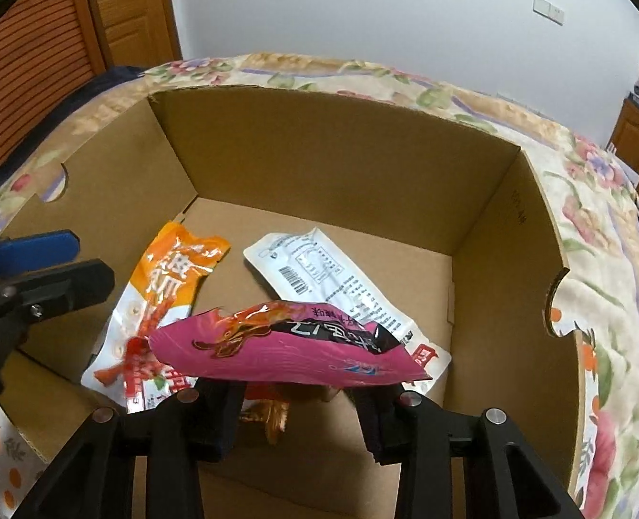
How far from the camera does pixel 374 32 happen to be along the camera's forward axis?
109.1 cm

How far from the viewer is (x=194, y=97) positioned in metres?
0.199

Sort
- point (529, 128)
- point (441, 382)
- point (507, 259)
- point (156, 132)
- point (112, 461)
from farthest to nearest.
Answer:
point (529, 128) > point (156, 132) > point (441, 382) > point (507, 259) > point (112, 461)

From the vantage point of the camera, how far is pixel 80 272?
0.282ft

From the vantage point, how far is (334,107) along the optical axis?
183 mm

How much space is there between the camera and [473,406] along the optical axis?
13.8 centimetres

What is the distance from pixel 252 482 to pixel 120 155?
263mm

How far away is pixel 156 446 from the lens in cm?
5.2

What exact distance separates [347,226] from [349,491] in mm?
213

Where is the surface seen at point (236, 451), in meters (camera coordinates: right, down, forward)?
(-0.052, 0.124, 0.154)

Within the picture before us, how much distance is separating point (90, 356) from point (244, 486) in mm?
159

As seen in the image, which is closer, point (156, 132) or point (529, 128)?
point (156, 132)

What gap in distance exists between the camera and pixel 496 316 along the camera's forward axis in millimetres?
149

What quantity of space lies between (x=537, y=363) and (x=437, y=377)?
3.78 inches

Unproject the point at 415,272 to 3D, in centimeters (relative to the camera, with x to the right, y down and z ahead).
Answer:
(8.2, 1.1, 24.1)

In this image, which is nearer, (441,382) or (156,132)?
(441,382)

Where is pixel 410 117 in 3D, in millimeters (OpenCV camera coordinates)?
(61, -93, 172)

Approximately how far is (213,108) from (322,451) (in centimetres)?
26.4

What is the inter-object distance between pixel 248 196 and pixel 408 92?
0.497 metres

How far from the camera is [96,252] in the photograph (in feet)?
0.599

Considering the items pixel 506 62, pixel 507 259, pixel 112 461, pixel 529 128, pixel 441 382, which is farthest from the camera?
pixel 506 62

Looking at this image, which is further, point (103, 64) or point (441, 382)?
point (103, 64)

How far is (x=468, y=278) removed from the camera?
20.6cm
